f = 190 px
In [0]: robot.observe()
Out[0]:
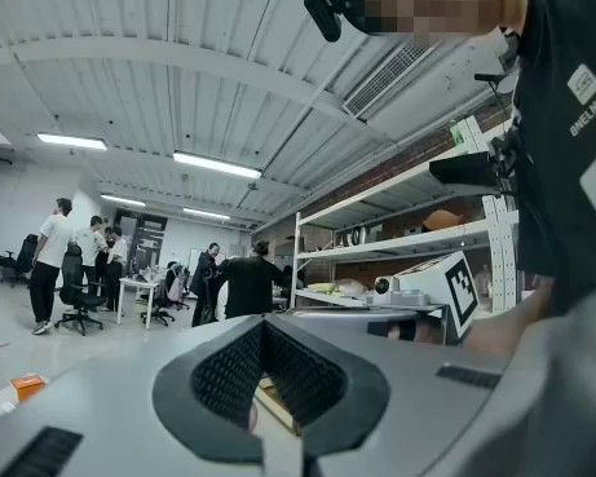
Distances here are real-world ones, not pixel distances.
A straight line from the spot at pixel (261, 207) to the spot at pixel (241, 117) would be 3.1 metres long.
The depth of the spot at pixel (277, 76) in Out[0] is 1.4 metres.
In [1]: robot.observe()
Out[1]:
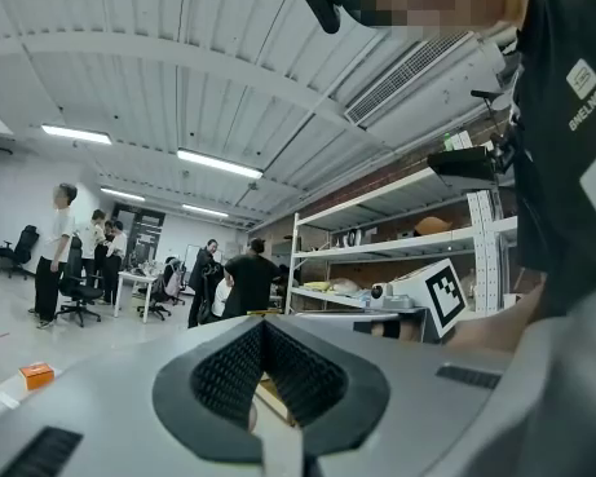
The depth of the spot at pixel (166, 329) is 2.5 metres.
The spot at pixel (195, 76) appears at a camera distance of 1.3 metres.
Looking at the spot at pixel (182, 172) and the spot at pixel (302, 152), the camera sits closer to the spot at pixel (302, 152).
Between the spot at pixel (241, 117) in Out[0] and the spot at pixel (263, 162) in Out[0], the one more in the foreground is the spot at pixel (241, 117) in Out[0].
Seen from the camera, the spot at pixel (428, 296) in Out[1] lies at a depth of 0.2 metres.
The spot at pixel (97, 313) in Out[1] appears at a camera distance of 2.0 metres.
